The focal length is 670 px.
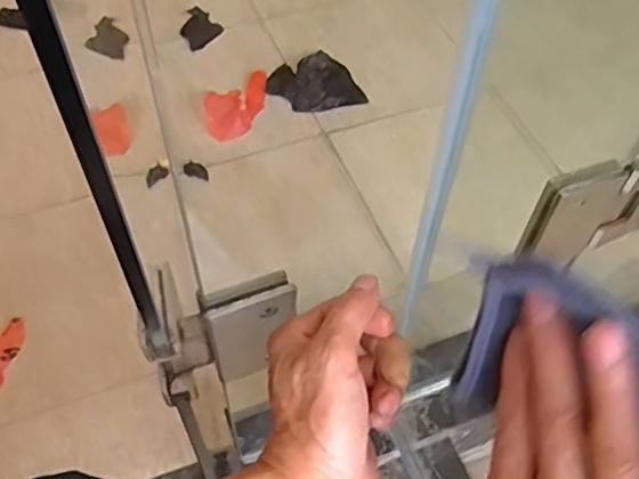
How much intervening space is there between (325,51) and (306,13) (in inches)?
4.51

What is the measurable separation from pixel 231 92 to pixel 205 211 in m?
0.226

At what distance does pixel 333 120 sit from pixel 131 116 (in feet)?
0.989

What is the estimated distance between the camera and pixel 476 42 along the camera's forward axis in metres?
0.298

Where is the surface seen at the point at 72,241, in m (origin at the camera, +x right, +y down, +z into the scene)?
(-0.331, 0.002, 0.903)

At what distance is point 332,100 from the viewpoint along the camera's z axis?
1036mm

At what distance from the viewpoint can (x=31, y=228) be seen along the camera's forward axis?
909 mm

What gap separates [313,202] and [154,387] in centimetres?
33.2

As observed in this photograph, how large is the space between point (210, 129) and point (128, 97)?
13.8 cm

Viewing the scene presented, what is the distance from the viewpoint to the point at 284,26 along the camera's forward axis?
44.77 inches

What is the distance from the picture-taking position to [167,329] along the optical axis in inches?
15.00

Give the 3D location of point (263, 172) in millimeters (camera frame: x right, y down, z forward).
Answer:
(-82, -97, 978)

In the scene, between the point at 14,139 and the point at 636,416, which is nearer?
the point at 636,416

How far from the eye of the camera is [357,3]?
1185 millimetres

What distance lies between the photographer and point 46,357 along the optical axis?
0.810 metres

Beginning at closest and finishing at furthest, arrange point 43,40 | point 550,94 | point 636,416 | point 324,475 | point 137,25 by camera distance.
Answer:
point 43,40
point 636,416
point 324,475
point 550,94
point 137,25

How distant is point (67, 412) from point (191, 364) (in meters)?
0.420

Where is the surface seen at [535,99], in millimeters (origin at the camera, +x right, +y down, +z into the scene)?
(322, -208, 1004)

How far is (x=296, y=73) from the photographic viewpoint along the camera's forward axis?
106.6 centimetres

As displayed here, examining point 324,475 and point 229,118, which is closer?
point 324,475

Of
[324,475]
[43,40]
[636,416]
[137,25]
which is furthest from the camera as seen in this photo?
[137,25]

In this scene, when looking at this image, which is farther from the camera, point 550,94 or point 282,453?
point 550,94

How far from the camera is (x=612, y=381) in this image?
0.829 feet
